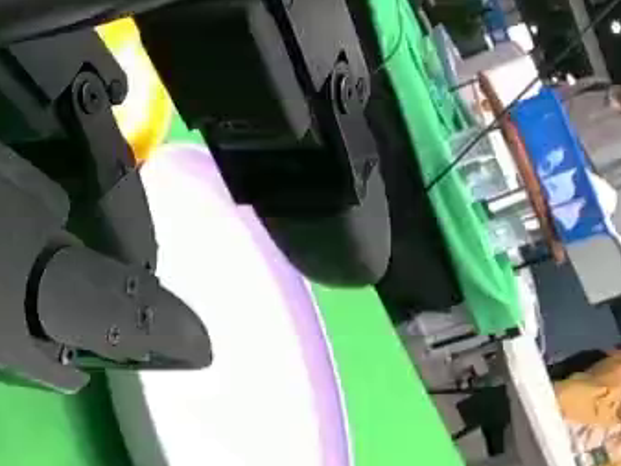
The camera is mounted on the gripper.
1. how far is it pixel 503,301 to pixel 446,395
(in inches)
92.5 in
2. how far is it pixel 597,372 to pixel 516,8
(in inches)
149.0 in
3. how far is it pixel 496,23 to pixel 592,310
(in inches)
187.4 in
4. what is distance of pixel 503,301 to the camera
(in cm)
107.2 cm
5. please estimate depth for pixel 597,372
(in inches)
124.1 in
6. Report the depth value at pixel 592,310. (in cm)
185.0 cm
